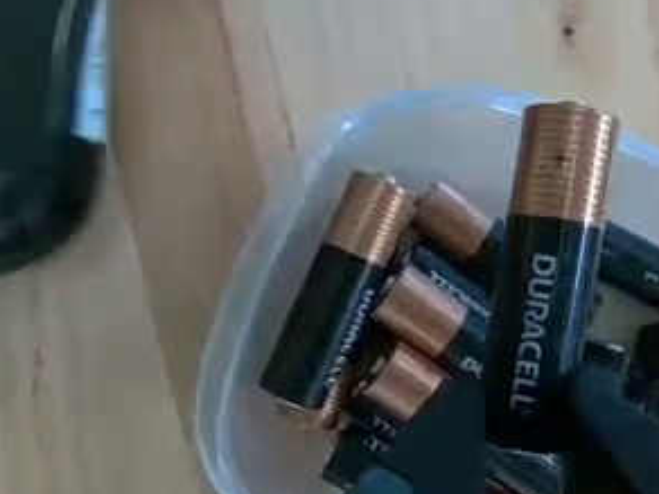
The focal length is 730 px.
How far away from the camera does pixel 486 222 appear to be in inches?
6.25

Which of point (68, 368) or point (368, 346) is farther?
point (68, 368)

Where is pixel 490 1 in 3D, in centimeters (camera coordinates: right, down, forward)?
(4.0, -6.0, 17.7)

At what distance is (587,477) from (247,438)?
10.6 cm

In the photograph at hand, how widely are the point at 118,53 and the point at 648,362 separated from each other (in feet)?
0.46

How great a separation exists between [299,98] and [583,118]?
0.09 m

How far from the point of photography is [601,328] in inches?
6.79

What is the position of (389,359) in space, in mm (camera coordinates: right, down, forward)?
(12, 23, 146)

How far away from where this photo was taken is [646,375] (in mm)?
163

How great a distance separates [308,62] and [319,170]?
25 millimetres

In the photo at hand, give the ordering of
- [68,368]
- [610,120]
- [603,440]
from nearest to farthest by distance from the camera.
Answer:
[603,440]
[610,120]
[68,368]

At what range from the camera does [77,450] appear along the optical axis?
17.3 centimetres

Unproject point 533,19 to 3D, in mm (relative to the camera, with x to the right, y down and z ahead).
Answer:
(51, -57, 177)

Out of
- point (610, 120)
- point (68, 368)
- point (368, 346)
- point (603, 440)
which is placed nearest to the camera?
point (603, 440)

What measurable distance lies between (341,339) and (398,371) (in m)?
0.01

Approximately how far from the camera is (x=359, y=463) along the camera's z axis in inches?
5.90

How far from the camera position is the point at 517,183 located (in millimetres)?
101

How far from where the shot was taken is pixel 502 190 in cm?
17.6

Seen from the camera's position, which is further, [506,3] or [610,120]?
[506,3]

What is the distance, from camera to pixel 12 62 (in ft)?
0.48

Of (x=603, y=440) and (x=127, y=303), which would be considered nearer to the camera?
(x=603, y=440)

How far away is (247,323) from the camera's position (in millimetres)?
174

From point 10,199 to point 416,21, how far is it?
0.10 meters
